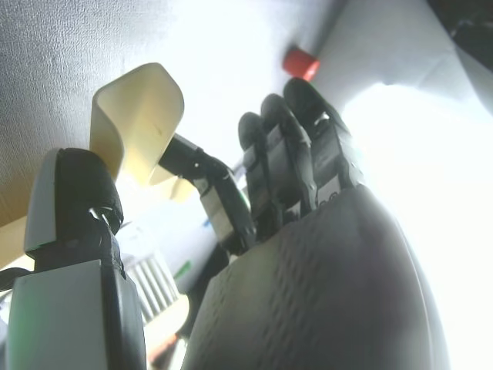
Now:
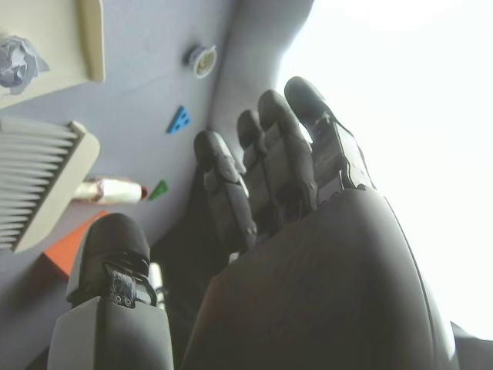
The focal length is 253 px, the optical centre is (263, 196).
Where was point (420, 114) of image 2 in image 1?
[430, 230]
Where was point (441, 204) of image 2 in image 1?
[452, 305]
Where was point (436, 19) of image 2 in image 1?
[442, 168]
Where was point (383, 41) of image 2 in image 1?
[397, 175]
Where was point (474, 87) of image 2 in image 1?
[476, 217]
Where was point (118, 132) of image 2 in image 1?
[170, 235]
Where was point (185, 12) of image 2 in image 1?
[240, 149]
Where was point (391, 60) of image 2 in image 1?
[404, 188]
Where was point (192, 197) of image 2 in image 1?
[207, 270]
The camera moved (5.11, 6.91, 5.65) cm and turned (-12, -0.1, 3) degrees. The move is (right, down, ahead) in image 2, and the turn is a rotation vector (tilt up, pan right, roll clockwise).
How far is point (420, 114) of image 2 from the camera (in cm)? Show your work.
Match in image 1: (430, 230)
Lens distortion: small
Without the rotation = (430, 230) rotated by (12, 0.1, -3) degrees = (430, 168)
Parallax in y = 168 - 114 = 54 px
Pixels from centre = 168 - 196 = -28 px
Depth = (focal length * move down - pixels from centre * move ahead) / parallax = (253 * 6.91 - (-28) * 5.65) / 54 = (1748.23 - (-158.2)) / 54 = 1906.43 / 54 = 35.3 cm
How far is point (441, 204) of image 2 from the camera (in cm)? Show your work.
Match in image 1: (452, 305)
Lens distortion: small
Without the rotation = (452, 305) rotated by (12, 0.1, -3) degrees = (445, 238)
Parallax in y = 238 - 204 = 34 px
Pixels from centre = 238 - 196 = 42 px
Depth = (focal length * move down - pixels from centre * move ahead) / parallax = (253 * 6.91 - 42 * 5.65) / 34 = (1748.23 - 237.3) / 34 = 1510.93 / 34 = 44.4 cm
